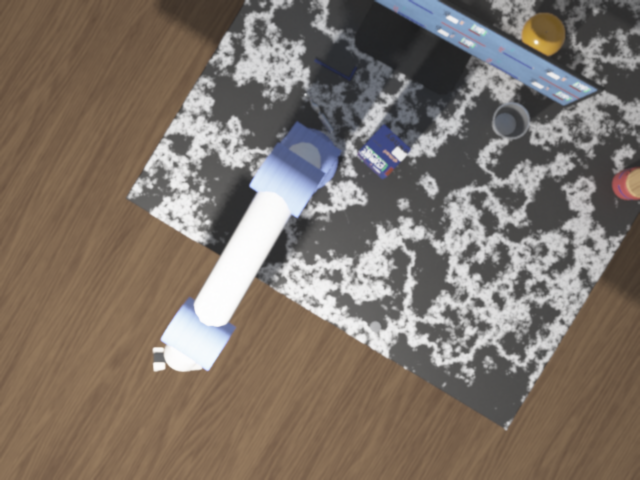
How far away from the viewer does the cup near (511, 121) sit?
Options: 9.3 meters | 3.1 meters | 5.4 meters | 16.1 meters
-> 3.1 meters
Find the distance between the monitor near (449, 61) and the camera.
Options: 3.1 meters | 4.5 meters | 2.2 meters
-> 3.1 meters
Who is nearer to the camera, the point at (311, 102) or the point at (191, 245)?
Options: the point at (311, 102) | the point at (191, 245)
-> the point at (311, 102)
